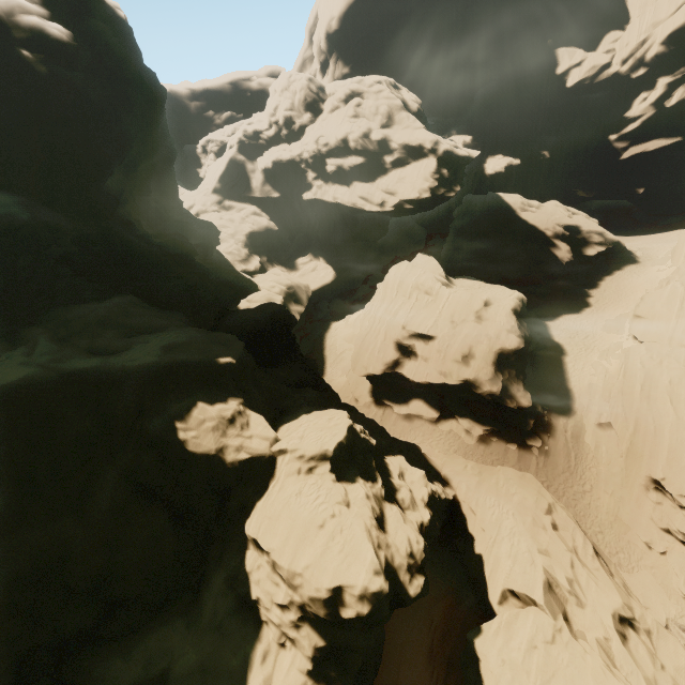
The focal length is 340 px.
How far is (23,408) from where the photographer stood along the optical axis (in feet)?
48.9

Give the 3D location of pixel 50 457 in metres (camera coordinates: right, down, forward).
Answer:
(-12.54, 4.95, 14.73)

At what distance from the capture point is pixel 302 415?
59.6ft

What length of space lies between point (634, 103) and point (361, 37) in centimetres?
5655

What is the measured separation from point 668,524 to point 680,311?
16.5m

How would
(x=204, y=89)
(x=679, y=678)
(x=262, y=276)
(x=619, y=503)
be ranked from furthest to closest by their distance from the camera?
1. (x=204, y=89)
2. (x=262, y=276)
3. (x=619, y=503)
4. (x=679, y=678)

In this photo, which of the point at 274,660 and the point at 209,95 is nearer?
the point at 274,660

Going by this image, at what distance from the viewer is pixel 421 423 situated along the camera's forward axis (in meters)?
29.4

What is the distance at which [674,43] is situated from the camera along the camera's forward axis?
50.5m

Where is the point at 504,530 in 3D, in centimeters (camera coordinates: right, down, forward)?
(834, 966, 1761)

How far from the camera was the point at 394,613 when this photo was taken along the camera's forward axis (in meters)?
20.6

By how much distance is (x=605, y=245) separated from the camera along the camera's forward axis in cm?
4391

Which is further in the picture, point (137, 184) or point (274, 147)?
point (274, 147)

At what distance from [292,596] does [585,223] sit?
5393cm

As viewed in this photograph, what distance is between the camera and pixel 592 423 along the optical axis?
27.4 metres

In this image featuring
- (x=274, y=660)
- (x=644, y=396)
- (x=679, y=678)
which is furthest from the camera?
(x=644, y=396)

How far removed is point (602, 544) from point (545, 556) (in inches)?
337

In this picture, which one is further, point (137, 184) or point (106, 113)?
point (137, 184)

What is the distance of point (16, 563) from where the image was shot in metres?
12.6

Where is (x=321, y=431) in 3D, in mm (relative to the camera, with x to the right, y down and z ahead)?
(-1010, 4326, 16578)

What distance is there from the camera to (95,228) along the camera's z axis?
22.1m

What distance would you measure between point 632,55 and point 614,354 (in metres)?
57.6

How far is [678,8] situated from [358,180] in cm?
5424
